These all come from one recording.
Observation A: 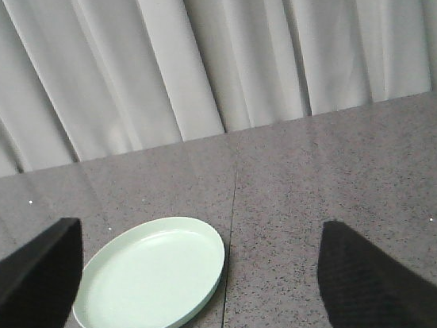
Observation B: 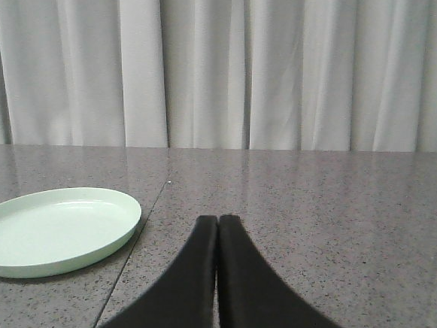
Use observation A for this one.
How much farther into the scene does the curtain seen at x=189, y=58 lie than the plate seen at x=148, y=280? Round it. around 10 inches
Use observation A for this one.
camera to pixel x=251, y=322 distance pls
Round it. around 15 inches
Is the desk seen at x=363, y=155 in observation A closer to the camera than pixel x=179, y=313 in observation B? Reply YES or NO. NO
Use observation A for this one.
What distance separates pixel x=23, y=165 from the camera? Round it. around 35 inches
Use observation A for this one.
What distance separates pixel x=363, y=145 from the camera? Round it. around 24 inches
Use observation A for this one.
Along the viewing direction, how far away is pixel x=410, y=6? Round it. around 26 inches
